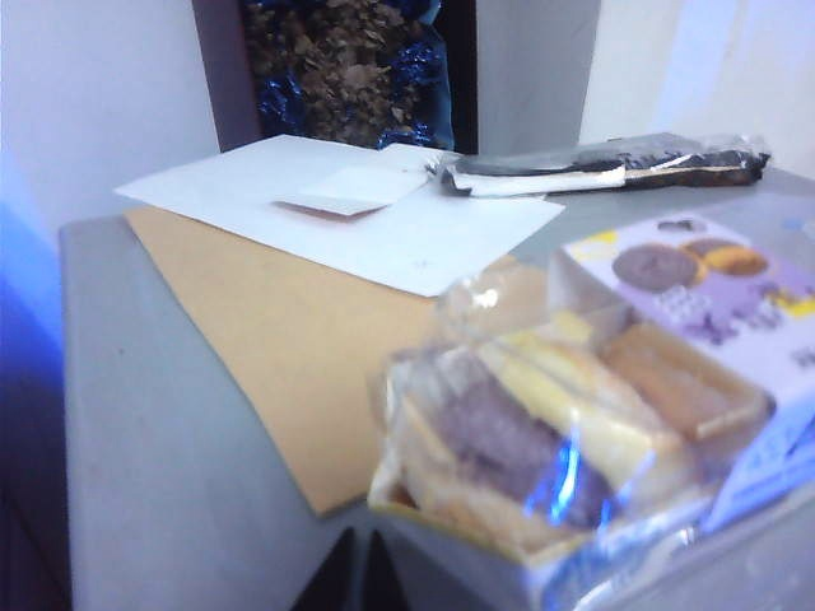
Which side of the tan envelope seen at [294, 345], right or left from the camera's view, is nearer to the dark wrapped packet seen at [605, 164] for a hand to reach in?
Right.
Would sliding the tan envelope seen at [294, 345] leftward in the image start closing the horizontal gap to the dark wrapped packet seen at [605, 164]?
No.
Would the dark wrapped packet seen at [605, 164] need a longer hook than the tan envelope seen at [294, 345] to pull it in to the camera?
Yes.
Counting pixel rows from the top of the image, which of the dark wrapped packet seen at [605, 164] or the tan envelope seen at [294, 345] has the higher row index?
The tan envelope.
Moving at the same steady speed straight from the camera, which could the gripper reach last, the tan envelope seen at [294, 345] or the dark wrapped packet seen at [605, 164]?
The dark wrapped packet.
